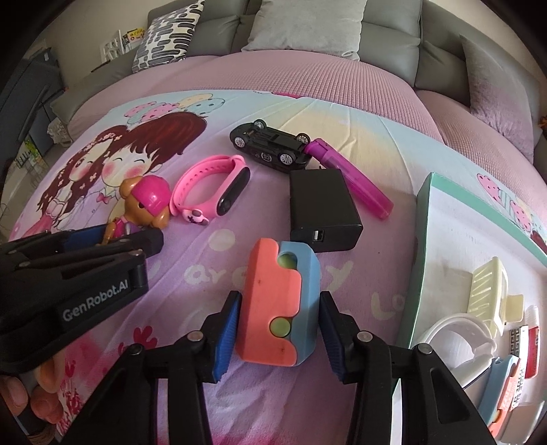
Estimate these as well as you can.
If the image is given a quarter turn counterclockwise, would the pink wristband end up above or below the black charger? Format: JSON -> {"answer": "below"}
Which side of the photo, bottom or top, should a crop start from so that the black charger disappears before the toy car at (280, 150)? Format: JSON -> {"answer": "bottom"}
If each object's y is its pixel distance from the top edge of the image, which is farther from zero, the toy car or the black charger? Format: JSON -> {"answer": "the black charger"}
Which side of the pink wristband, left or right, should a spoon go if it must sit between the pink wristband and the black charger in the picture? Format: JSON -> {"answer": "right"}
